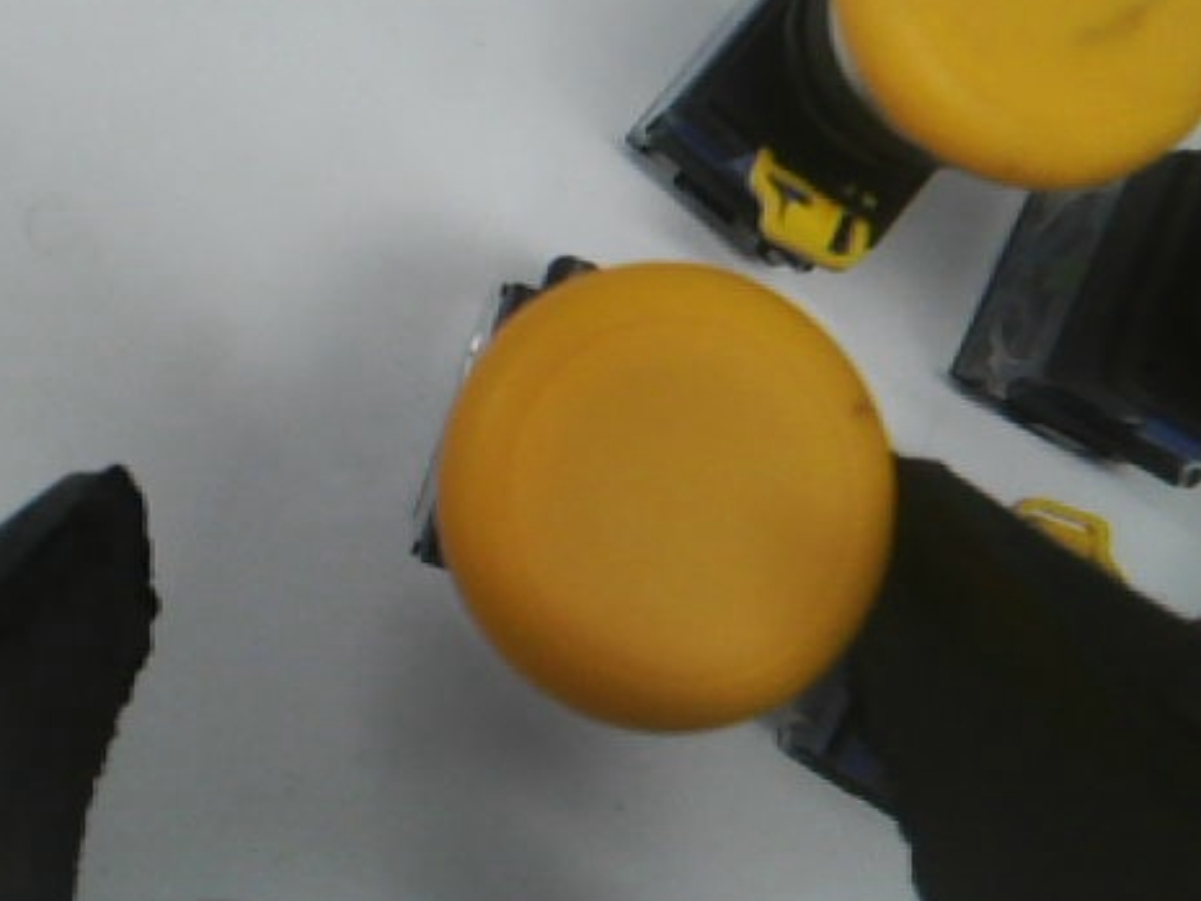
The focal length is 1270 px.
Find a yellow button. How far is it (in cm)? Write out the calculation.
Location: (667, 463)
Edge pixels: (666, 264), (666, 729)
Apparent span = 729 - 264 = 465 px
Real span ≈ 3.8 cm
Distance = focal length × real span / apparent span = 1270 × 3.8 / 465 = 10.4 cm
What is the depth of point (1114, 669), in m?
0.08
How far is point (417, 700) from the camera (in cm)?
17.5
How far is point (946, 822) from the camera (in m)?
0.10
